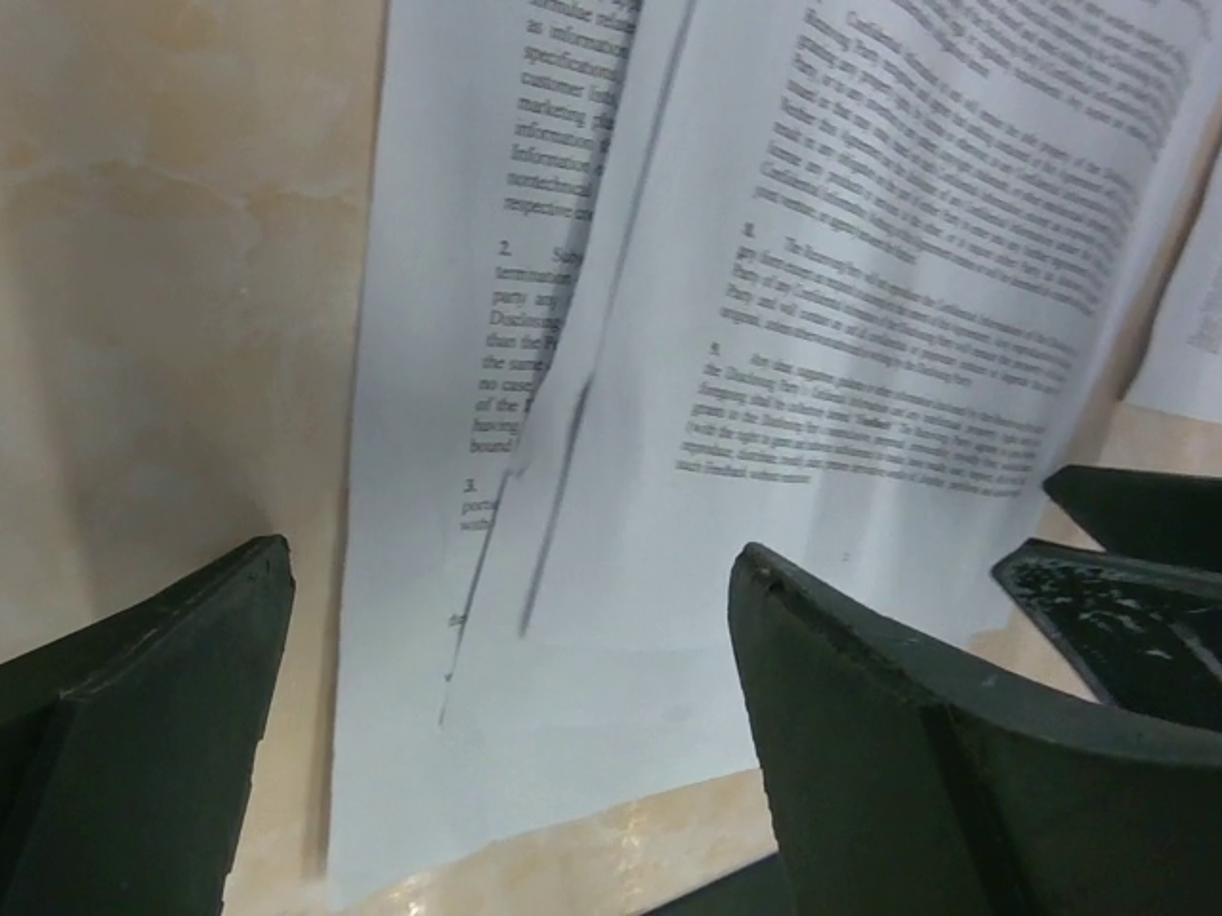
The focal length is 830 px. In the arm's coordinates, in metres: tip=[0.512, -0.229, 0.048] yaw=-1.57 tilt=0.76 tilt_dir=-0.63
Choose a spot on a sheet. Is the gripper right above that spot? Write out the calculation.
Sheet: pixel (1217, 376)
Going straight down, the gripper lands at: (444, 523)
Error right in the image ≈ 0.333 m
Error up in the image ≈ 0.002 m
Image right, in the arm's axes = (cos(yaw), sin(yaw)) = (cos(-1.57), sin(-1.57)) = (0.001, -1.000)
Image up, in the arm's axes = (-sin(yaw), cos(yaw)) = (1.000, 0.001)
Move = error right × image right + error up × image up = 0.333 × (0.001, -1.000) + 0.002 × (1.000, 0.001) = (0.002, -0.333) m
Goal = tip + move = (0.512, -0.229) + (0.002, -0.333) = (0.514, -0.562) m
Length of the move = √(0.002² + (-0.333)²) = 0.333 m
Lined up (within 0.02 m)? 0.333 ≥ 0.02, so no
